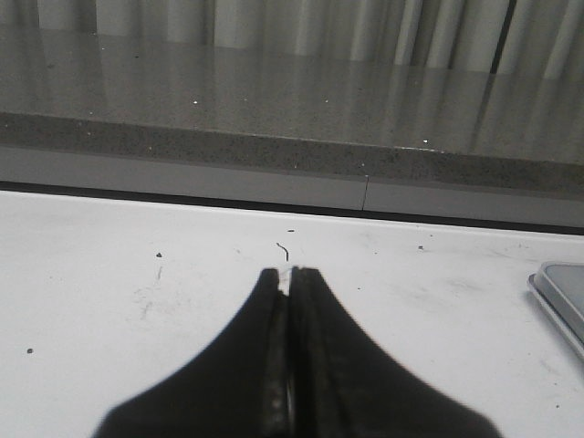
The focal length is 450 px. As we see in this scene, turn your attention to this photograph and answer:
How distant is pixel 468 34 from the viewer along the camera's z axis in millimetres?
1092

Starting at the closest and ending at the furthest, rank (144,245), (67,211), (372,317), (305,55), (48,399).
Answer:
1. (48,399)
2. (372,317)
3. (144,245)
4. (67,211)
5. (305,55)

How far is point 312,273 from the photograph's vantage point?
112mm

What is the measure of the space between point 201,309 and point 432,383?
0.621ft

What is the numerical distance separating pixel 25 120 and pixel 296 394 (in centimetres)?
52.3

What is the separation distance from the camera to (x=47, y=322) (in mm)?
346

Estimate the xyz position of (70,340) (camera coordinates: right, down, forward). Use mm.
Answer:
(-164, 105, 333)

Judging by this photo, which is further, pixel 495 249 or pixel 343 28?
pixel 343 28

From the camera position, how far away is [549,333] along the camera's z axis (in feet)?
1.280

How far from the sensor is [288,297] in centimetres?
11.5

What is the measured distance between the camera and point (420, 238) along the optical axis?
0.520 m

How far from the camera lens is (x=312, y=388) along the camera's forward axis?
7.1cm

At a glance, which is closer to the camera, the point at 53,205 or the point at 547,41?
the point at 53,205

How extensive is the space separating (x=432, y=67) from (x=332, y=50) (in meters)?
0.250

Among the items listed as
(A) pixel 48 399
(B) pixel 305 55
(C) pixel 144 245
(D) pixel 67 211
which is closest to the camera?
(A) pixel 48 399

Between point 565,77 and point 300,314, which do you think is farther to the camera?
point 565,77

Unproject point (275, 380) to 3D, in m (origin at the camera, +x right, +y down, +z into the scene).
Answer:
(-0.003, 0.028, 0.070)

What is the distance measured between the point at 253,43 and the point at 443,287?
0.839 m

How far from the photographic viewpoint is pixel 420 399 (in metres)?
0.062

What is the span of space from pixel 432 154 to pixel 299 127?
159 millimetres

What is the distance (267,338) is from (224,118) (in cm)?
49.2

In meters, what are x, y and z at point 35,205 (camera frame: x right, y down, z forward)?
(-0.289, 0.008, 0.506)

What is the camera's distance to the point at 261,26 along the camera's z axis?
1089mm
